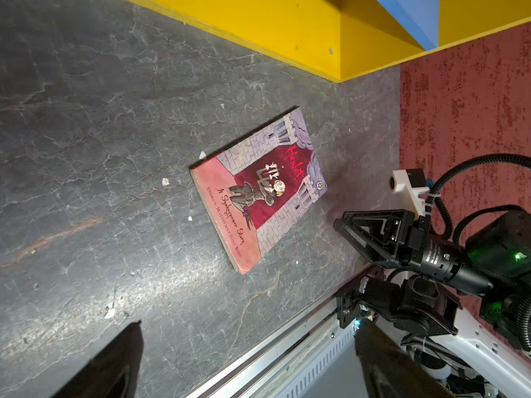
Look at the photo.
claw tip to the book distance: 224 millimetres.
